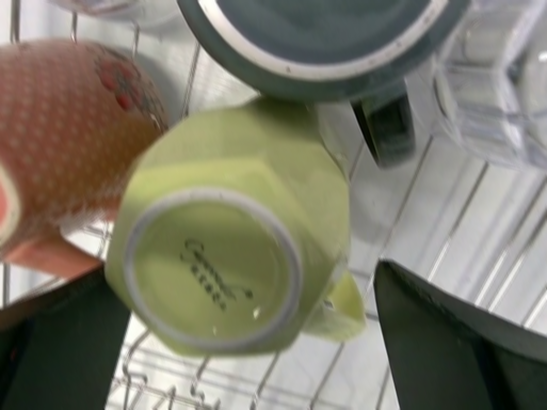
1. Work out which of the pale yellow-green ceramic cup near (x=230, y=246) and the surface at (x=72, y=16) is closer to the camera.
the pale yellow-green ceramic cup near (x=230, y=246)
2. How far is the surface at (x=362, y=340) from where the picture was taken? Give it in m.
about 0.277 metres
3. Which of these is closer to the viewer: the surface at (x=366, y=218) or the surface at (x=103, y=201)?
the surface at (x=103, y=201)
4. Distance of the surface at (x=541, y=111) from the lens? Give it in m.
about 0.110 metres
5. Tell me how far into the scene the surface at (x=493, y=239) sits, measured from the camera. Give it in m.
about 0.245 metres
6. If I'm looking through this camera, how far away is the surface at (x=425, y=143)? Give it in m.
about 0.228 metres
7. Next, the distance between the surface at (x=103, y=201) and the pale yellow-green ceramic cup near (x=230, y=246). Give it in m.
about 0.071 metres
